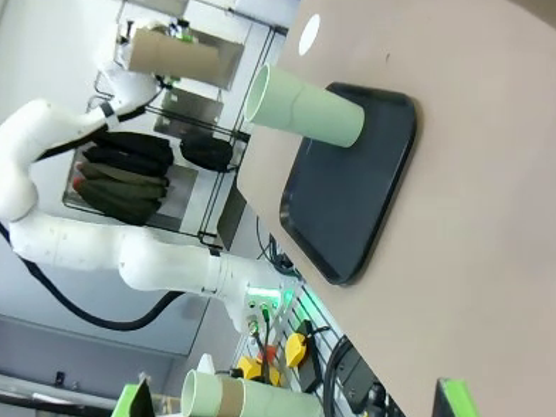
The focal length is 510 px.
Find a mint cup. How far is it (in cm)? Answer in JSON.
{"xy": [285, 104], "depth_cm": 66.9}
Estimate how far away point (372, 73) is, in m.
0.740
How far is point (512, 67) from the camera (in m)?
0.453
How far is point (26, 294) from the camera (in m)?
4.170
